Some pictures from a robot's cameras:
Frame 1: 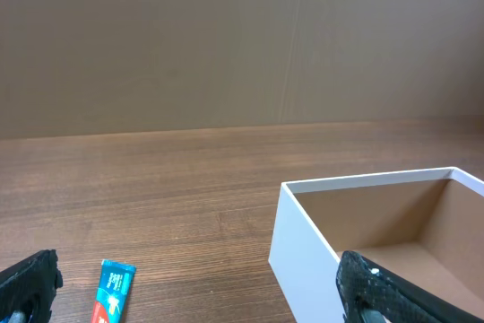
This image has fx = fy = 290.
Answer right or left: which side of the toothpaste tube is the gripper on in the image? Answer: right
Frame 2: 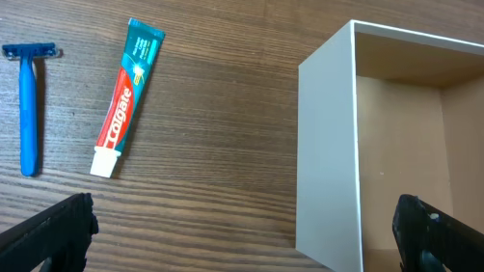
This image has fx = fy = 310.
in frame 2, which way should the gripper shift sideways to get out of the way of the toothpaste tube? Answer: right
